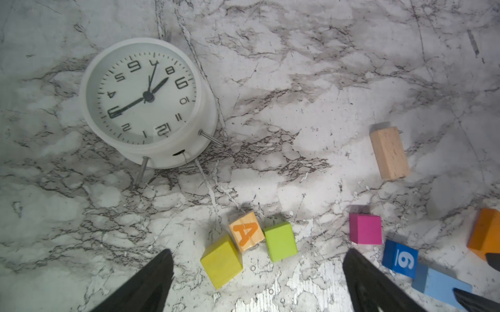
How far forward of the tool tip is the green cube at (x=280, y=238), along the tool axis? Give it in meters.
About 0.071 m.
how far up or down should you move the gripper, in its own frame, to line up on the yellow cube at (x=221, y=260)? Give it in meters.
Move the gripper 0.065 m down.
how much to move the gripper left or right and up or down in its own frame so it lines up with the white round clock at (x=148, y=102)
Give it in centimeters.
It's 9.9 cm left and 6.0 cm up.
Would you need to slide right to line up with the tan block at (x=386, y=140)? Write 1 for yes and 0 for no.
1
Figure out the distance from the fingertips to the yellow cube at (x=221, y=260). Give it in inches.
3.4 in.
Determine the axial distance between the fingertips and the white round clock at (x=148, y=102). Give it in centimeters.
10.8 cm more.
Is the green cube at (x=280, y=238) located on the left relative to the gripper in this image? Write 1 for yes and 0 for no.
0
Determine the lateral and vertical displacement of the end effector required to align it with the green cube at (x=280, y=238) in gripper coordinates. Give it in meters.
You'd move 0.026 m right and 0.067 m down.
